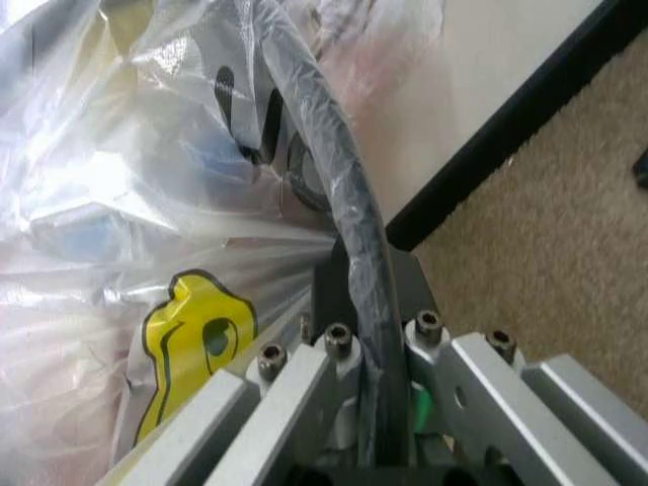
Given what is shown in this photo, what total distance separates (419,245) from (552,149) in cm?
16.4

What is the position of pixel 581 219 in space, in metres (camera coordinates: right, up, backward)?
(0.249, 0.020, -0.309)

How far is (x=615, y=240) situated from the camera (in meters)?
0.287

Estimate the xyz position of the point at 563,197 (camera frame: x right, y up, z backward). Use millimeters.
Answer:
(243, 36, -325)

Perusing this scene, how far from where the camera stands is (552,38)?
301mm

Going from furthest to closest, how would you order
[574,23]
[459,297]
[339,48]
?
1. [459,297]
2. [574,23]
3. [339,48]

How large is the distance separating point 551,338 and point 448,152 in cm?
17.2

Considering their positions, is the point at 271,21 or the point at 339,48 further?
the point at 339,48

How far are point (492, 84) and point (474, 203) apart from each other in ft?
0.345

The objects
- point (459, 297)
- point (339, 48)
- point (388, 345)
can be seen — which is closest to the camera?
point (388, 345)

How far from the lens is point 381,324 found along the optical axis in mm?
91

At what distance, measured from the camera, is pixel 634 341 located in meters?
0.264

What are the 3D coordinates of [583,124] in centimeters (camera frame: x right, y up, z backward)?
(26.2, 9.1, -32.3)

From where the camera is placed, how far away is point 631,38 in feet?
0.980

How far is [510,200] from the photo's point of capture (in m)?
0.362

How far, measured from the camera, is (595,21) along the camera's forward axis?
11.33 inches

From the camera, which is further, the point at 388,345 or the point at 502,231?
the point at 502,231

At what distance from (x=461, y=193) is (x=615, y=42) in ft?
0.547

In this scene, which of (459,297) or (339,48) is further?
(459,297)

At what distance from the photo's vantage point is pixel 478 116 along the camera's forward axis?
0.343m

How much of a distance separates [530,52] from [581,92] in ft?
0.228

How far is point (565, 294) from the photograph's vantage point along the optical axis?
12.03 inches

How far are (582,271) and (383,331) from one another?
0.306 m
